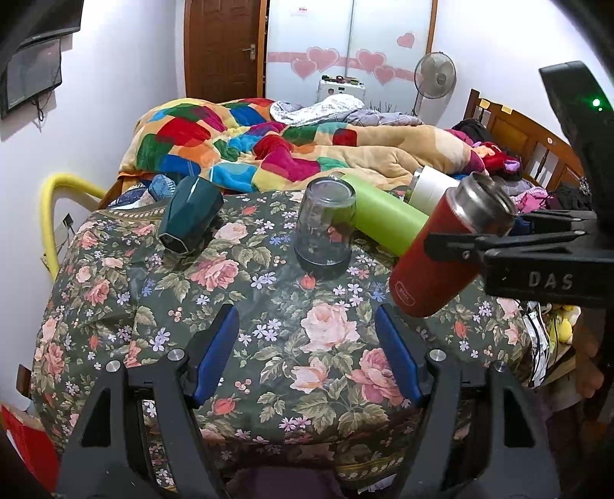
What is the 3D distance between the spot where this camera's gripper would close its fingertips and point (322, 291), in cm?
12.6

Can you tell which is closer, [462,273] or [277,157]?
[462,273]

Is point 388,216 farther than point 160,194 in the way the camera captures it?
No

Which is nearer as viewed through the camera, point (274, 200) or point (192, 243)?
point (192, 243)

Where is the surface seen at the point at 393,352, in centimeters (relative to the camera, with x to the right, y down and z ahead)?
(3.6, 4.3, 8.6)

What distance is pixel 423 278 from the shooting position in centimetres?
16.1

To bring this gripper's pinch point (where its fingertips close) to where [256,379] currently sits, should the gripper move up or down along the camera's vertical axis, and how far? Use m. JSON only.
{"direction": "down", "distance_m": 0.085}

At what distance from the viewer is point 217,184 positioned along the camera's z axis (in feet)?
1.793

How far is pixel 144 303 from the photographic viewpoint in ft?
0.734

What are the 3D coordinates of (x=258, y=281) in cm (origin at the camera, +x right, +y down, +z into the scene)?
(-5.5, 3.8, 25.8)

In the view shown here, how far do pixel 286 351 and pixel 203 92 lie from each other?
2890 mm

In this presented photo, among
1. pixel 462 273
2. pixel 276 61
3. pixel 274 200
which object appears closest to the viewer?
pixel 462 273

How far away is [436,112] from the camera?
5.409 ft

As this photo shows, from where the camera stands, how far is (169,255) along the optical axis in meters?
0.277

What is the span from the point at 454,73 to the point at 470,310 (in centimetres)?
198.1

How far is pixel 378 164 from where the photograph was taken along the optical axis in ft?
2.116

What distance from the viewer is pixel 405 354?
7.7 cm

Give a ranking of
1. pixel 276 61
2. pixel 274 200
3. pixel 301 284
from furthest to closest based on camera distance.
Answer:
pixel 276 61 → pixel 274 200 → pixel 301 284

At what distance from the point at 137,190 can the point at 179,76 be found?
2.386 meters

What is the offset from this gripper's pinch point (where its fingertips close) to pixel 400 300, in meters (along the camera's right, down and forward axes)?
(0.081, 0.012, 0.061)

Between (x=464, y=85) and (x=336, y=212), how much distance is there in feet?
6.473

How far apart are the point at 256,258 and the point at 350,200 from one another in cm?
13.1

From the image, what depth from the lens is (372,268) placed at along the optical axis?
0.280m

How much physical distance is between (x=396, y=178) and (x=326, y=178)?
1.435 ft

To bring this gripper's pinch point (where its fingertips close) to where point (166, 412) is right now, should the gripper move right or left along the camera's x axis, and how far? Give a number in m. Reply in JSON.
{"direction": "left", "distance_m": 0.039}

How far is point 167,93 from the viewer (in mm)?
1751

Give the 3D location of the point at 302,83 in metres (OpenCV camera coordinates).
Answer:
(-0.045, -1.436, 1.715)
